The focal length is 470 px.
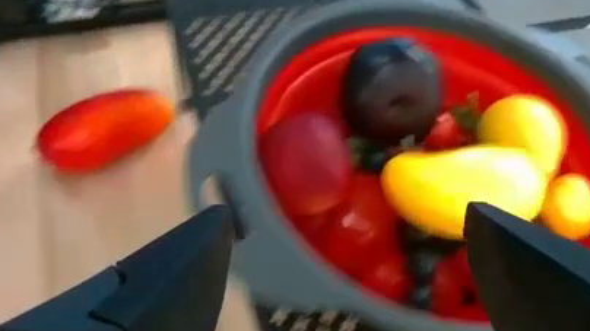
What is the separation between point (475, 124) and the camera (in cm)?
27.4

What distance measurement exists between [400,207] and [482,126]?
3.58 inches

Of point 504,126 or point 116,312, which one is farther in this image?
point 504,126

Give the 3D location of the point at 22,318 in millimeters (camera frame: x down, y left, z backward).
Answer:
(20, 35, -63)

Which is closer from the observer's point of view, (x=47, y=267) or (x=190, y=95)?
(x=190, y=95)

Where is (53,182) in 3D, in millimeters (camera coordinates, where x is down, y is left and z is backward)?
(15, 214, -429)

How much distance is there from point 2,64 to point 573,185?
52.9 centimetres

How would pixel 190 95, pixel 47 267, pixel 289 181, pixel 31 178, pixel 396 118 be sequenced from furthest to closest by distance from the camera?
pixel 31 178 > pixel 47 267 > pixel 190 95 > pixel 396 118 > pixel 289 181

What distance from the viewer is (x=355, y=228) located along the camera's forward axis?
23.3cm

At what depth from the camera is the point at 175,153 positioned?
458 millimetres

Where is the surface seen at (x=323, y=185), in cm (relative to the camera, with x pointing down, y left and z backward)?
(0.9, -1.2, -20.4)

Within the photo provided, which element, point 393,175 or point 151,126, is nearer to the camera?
point 393,175

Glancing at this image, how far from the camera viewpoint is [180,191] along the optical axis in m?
0.437

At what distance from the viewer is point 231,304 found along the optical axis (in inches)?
15.19

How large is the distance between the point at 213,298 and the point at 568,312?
0.204 feet

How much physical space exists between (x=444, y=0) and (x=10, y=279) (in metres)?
2.020

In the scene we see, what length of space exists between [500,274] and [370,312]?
8.9 centimetres

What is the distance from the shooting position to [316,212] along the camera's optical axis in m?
0.210

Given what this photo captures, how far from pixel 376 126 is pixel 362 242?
0.057 m

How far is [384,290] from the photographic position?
21.5 centimetres

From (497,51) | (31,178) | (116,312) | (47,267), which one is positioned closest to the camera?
(116,312)

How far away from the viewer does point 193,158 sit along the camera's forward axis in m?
0.206

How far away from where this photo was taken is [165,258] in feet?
0.256
